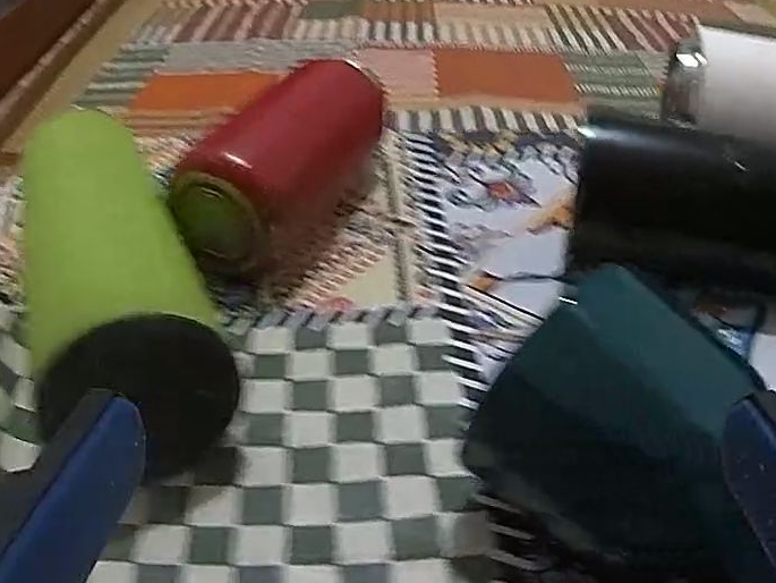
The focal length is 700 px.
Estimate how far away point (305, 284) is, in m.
0.28
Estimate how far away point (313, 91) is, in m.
0.31
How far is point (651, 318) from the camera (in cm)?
16.0
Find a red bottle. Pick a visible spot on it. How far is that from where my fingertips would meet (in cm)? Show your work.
Where the fingertips would meet: at (432, 380), depth ≈ 13.1 cm
Red bottle: at (278, 166), depth ≈ 26.4 cm
Forward = object depth - fingertip depth = 26.4 - 13.1 = 13.3 cm
Right of the fingertips ≈ -6.0 cm
Down from the fingertips ≈ -4.7 cm
Total distance = √(forward² + right² + down²) = √(13.3² + (-6.0)² + (-4.7)²) = 15.3 cm
